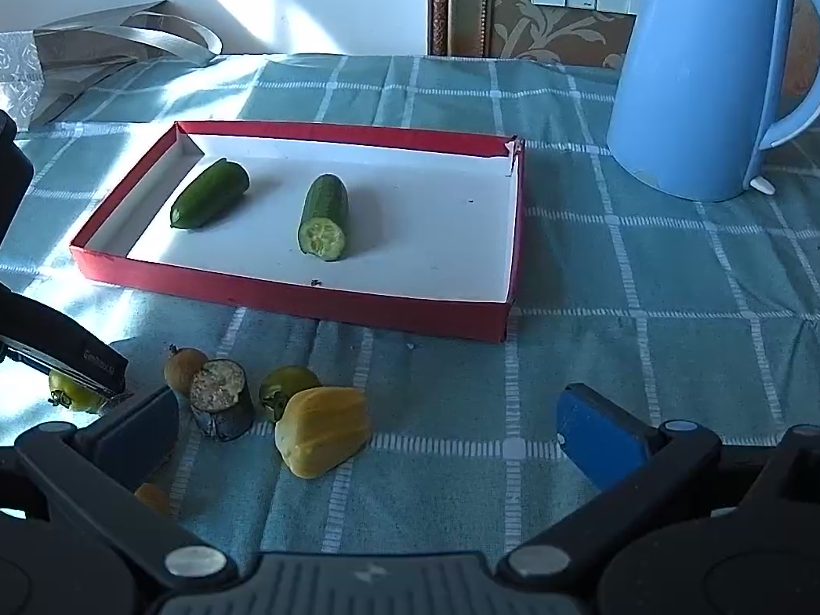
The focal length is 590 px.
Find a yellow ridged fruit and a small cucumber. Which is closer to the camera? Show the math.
Yellow ridged fruit: pixel (324, 425), depth ≈ 28.5 cm
Small cucumber: pixel (223, 181), depth ≈ 44.9 cm
Comparison: 28.5 < 44.9
Answer: yellow ridged fruit
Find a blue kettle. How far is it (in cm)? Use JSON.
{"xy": [694, 124], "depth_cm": 42.8}
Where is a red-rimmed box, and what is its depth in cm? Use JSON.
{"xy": [428, 262], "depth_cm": 41.0}
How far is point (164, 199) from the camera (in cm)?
48.0
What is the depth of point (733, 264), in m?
0.40
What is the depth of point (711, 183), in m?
0.45
